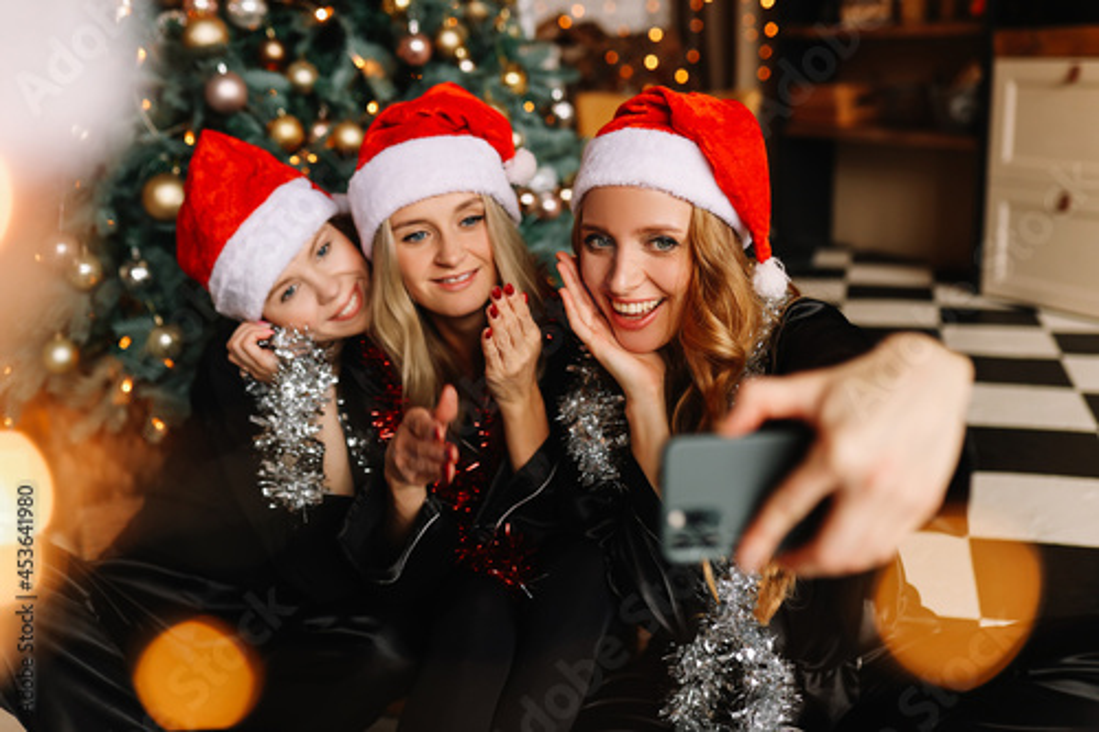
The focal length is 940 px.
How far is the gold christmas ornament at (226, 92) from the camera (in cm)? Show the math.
Edges: (204, 92), (247, 92)
Real size ≈ 8.1 cm
Size in the image = 247 - 204 = 43 px
Depth = focal length × real size / size in the image = 940 × 8.1 / 43 = 177.1 cm
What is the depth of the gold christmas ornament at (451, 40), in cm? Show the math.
Edges: (451, 16), (451, 57)
Real size ≈ 8.4 cm
Size in the image = 57 - 16 = 41 px
Depth = focal length × real size / size in the image = 940 × 8.4 / 41 = 192.6 cm
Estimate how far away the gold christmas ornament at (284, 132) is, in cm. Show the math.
Edges: (273, 119), (302, 145)
Real size ≈ 7.5 cm
Size in the image = √((302 - 273)² + (145 - 119)²) = 39 px
Depth = focal length × real size / size in the image = 940 × 7.5 / 39 = 180.8 cm
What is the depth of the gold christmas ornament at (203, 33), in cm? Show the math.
Edges: (182, 35), (229, 35)
Real size ≈ 8.6 cm
Size in the image = 229 - 182 = 47 px
Depth = focal length × real size / size in the image = 940 × 8.6 / 47 = 172.0 cm
